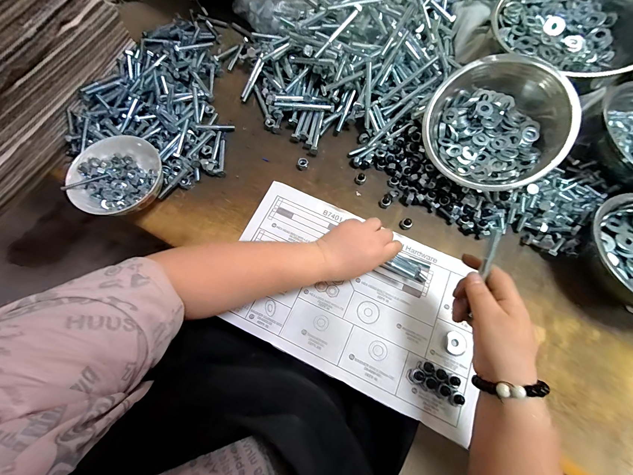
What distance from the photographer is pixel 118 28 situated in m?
0.488

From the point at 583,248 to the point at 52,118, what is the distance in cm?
85.0

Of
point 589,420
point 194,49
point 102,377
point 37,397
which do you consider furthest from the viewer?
point 194,49

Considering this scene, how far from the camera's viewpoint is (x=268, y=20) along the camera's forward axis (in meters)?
0.541

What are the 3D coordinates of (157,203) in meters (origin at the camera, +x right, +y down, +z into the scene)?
(-0.263, -0.056, 0.448)

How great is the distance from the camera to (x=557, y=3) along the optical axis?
1.427ft

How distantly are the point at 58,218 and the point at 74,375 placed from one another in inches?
32.90

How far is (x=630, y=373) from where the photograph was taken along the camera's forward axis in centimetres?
35.9

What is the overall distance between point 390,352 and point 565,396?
0.764 feet

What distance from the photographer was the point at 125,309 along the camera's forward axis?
0.213 metres

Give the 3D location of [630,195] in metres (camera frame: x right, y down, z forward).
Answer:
(0.444, -0.059, 0.384)

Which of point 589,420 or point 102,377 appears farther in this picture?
point 589,420

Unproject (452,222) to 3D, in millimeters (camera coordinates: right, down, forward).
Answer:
(213, -24, 427)

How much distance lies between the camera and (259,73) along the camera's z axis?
522 millimetres

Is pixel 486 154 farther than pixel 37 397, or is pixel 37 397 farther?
pixel 486 154

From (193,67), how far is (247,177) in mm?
262

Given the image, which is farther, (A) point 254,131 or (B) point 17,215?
(B) point 17,215

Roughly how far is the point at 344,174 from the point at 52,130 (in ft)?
1.598

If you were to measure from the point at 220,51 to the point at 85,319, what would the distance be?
0.578m

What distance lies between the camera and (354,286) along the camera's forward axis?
391 mm

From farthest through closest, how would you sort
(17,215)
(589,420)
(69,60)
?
(17,215)
(69,60)
(589,420)

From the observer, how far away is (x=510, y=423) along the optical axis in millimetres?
226

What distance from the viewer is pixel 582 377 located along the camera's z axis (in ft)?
1.183
